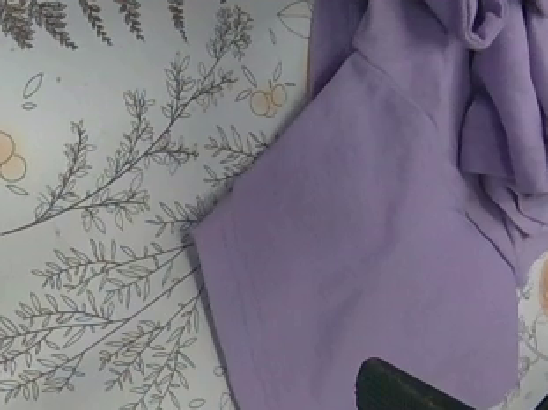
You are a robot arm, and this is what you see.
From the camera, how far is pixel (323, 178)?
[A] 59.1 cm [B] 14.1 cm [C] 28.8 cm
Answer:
[C]
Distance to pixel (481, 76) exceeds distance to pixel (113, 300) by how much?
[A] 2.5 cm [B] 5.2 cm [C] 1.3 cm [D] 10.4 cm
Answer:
[D]
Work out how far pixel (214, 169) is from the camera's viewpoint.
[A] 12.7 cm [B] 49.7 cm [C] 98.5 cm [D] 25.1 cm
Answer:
[D]
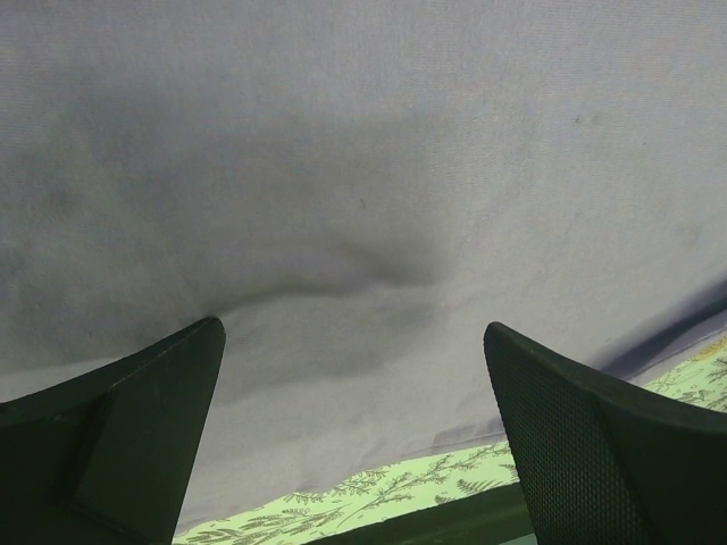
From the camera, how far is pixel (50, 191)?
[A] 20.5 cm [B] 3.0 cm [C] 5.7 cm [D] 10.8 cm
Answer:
[D]
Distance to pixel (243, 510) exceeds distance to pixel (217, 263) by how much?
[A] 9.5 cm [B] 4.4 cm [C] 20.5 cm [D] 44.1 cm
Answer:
[A]
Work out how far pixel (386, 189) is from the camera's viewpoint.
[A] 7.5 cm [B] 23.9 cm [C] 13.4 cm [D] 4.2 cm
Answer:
[C]
